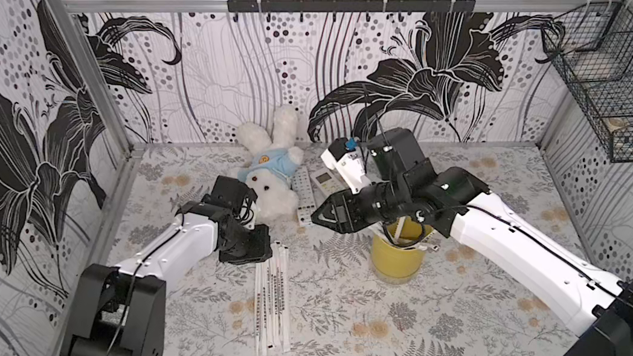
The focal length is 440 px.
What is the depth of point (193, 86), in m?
1.129
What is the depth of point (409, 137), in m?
0.603
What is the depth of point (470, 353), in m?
0.873
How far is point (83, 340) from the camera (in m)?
0.480
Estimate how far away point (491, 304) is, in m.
0.942
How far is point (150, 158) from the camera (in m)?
1.217
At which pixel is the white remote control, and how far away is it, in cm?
(301, 182), 113.1 cm
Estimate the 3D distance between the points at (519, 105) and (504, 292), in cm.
52.5
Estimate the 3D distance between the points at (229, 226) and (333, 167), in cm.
19.4
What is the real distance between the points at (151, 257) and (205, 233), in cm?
11.5
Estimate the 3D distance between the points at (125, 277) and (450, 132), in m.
0.999
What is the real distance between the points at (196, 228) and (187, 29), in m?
0.574
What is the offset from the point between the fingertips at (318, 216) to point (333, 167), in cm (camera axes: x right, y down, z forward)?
2.3, -8.3, -6.0
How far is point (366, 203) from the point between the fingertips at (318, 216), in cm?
12.4
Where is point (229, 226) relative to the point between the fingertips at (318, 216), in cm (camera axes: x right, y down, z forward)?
-14.5, 1.3, -5.0
